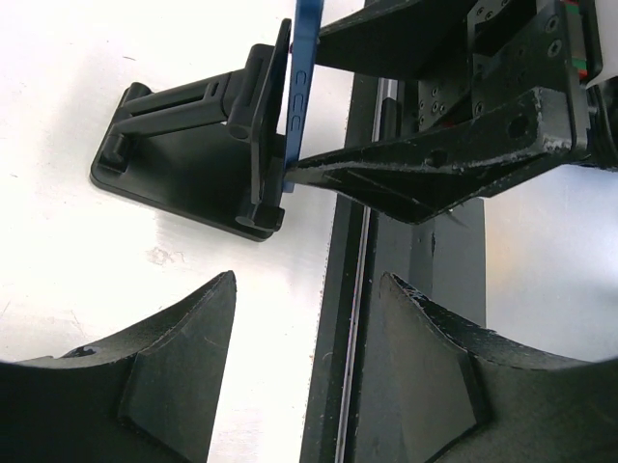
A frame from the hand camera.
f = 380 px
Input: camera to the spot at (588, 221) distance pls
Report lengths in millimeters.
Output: 506 millimeters
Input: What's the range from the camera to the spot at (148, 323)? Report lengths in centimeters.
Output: 9.3 centimeters
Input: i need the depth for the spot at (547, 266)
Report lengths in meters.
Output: 0.425 meters
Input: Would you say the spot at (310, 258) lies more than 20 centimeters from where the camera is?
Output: yes
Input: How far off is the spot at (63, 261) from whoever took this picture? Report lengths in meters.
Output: 0.198 meters
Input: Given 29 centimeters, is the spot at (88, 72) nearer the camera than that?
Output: yes
